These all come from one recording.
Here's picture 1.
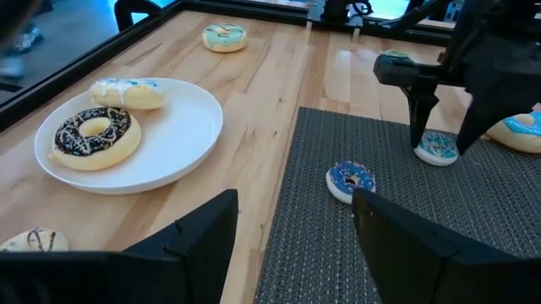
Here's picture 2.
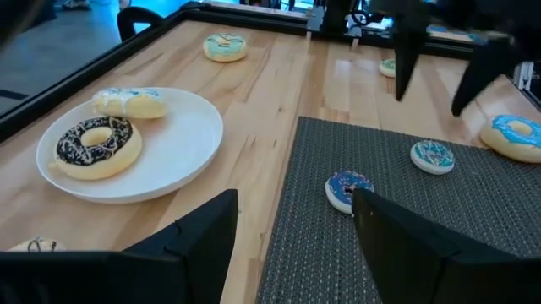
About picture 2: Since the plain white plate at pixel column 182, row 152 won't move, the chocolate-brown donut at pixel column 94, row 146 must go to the right in the image to meet it.
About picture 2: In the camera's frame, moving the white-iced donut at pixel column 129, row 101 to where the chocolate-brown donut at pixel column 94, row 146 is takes 2.2 centimeters left, 5.0 centimeters down and 2.8 centimeters back.
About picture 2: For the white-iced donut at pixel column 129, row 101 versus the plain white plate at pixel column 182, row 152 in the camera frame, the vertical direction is up.
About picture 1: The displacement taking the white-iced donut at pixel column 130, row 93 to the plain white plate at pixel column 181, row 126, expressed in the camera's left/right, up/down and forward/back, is 4.3 centimeters right, 3.3 centimeters down and 3.8 centimeters forward.
